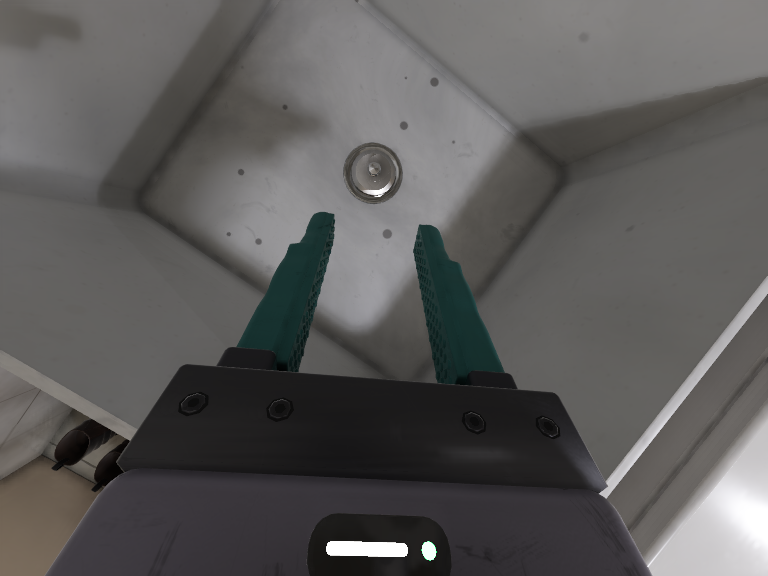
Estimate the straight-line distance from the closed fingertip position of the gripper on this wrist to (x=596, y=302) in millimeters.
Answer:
247

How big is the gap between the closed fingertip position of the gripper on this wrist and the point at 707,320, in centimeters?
23.1

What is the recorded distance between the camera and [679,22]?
10.03 inches

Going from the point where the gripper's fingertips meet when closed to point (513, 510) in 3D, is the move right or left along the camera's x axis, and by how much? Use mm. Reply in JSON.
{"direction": "right", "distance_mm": 25}

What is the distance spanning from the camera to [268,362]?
7.3 cm

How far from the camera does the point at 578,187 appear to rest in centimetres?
44.4

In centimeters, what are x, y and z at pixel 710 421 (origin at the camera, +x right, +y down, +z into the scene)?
(25.2, 10.3, 23.4)

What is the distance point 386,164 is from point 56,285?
1.269 feet

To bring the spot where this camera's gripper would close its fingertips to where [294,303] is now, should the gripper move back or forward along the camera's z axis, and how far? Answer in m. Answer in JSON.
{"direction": "back", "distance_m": 0.070}

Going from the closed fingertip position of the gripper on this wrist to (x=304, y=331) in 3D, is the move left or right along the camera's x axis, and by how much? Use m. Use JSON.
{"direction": "left", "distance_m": 0.021}

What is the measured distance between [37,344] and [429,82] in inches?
20.47

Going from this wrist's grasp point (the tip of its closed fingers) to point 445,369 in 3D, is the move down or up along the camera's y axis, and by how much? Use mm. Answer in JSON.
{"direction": "down", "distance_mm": 55}

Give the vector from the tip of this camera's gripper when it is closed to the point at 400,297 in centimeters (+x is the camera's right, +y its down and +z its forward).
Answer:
(3.1, 4.5, 32.3)

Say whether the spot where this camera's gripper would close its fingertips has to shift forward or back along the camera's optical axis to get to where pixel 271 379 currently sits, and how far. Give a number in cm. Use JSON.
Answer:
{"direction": "back", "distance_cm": 10.5}

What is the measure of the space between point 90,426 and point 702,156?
1.364 metres

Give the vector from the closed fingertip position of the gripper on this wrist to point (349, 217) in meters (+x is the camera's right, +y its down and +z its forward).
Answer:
(-0.049, -0.079, 0.304)

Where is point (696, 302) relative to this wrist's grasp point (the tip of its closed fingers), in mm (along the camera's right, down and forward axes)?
(227, 40, 51)

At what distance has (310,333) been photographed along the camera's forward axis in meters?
0.451

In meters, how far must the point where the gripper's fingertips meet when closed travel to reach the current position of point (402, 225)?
0.321

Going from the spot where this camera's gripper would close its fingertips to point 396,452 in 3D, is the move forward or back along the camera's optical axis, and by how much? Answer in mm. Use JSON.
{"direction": "back", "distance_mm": 113}
